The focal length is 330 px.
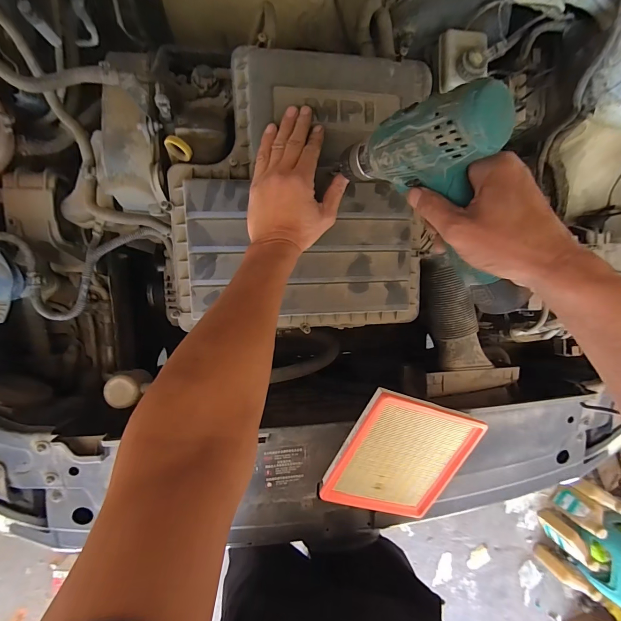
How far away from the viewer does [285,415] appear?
2.054 ft

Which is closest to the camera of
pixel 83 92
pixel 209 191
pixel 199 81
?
pixel 209 191

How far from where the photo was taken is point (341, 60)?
405mm

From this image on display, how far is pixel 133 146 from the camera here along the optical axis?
43.1cm

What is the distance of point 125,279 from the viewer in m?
0.754

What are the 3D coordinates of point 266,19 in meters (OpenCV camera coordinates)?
(-0.054, -0.356, 0.402)

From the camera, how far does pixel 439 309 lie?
560 mm

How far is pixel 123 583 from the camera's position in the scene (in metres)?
0.138

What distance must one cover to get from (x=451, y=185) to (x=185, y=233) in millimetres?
318

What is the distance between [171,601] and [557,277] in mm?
289

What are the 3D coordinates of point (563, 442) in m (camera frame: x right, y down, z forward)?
(0.475, 0.248, 0.618)

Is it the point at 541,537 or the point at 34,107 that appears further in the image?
the point at 541,537

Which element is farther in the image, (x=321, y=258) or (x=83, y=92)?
(x=83, y=92)

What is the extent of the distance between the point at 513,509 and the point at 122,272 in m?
1.815

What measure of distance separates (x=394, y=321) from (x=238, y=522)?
409mm

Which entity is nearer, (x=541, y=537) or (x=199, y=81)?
(x=199, y=81)

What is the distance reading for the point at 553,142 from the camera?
682mm

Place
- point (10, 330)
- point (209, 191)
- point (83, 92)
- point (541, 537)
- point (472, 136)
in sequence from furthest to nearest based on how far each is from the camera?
1. point (541, 537)
2. point (10, 330)
3. point (83, 92)
4. point (209, 191)
5. point (472, 136)

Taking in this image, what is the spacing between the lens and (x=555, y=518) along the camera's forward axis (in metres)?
1.435

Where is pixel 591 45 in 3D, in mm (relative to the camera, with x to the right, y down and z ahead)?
(474, -448, 555)

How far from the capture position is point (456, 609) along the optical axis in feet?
4.719

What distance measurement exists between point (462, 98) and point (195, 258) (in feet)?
1.085

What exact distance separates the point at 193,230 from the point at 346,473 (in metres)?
0.414
